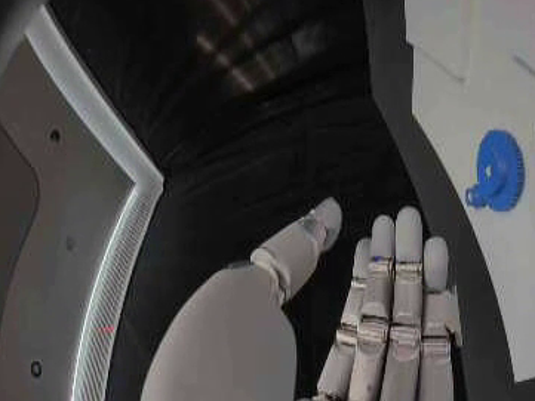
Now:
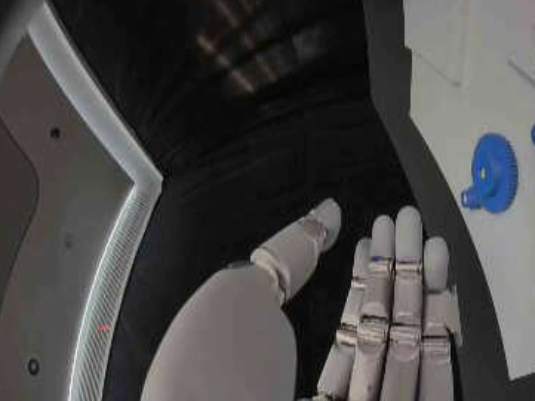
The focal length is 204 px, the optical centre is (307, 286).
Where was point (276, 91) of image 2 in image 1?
[276, 89]
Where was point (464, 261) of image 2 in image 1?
[466, 261]
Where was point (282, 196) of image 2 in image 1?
[282, 195]
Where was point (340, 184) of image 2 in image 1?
[340, 183]
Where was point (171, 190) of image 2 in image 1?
[171, 190]
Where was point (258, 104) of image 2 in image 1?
[258, 102]
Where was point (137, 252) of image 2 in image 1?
[137, 253]
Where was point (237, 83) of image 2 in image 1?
[237, 82]
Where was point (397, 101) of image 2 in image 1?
[399, 98]
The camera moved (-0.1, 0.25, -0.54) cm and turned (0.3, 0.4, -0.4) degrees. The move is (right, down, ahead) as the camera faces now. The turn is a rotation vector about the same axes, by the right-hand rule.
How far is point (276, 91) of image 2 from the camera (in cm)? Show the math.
In image 1: (276, 89)
Lens distortion: too large to triangulate
Estimated depth ≈ 98.4 cm
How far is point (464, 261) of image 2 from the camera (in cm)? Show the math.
In image 1: (466, 261)
Lens distortion: too large to triangulate
Estimated depth ≈ 22.4 cm
